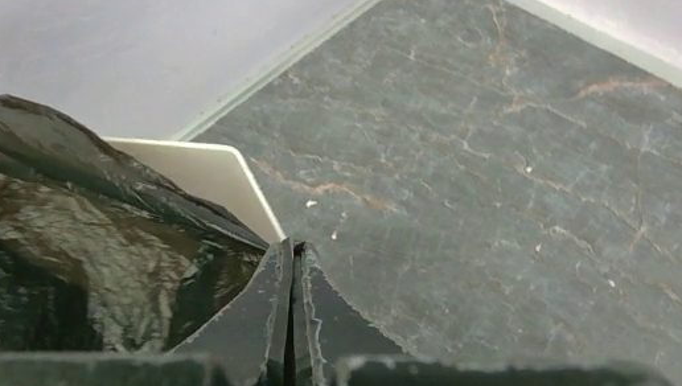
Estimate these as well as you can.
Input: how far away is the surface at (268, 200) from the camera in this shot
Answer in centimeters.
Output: About 58.3 centimeters.
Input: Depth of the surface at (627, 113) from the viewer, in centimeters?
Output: About 53.1 centimeters.
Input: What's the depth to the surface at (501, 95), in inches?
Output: About 22.8 inches.
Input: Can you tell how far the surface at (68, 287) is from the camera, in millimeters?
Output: About 243 millimeters.
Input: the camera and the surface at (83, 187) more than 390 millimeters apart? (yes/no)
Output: No.
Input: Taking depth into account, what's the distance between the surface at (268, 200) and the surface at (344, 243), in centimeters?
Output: About 10.0 centimeters.
